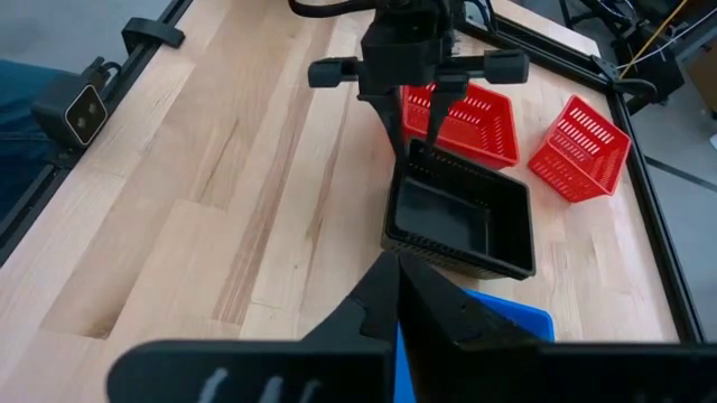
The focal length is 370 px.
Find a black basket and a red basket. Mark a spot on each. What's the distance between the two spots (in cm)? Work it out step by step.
Black basket: at (459, 206), depth ≈ 44.3 cm
Red basket: at (580, 149), depth ≈ 58.1 cm
Gap in the image plane ≈ 24.8 cm
Depth gap = 58.1 - 44.3 = 13.8 cm
Total distance = √(gap in the image plane² + depth gap²) = √(24.8² + 13.8²) = 28.4 cm
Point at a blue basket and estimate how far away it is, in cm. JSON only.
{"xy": [533, 319], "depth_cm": 33.3}
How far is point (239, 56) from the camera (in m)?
0.451
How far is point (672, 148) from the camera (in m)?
2.448
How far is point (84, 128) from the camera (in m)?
0.321
